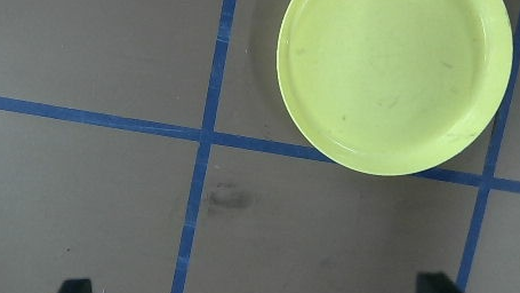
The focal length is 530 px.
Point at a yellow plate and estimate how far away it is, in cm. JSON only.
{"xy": [394, 55], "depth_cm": 41.9}
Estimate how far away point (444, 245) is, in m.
0.444
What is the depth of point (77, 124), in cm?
41.2
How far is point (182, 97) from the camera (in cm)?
41.5
